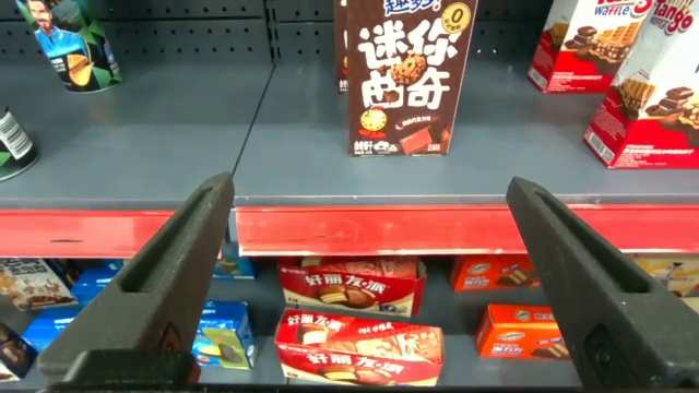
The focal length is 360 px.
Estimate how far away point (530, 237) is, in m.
0.107
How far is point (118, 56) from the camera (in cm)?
49.5
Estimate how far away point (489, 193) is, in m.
0.291
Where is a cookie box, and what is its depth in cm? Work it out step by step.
Pixel: (404, 75)
Edges: (348, 78), (462, 78)
Size in pixels = 462 - 348 = 114 px
Real size ≈ 8.9 cm
Distance = focal length * real size / size in pixels = 360 * 8.9 / 114 = 28.1 cm
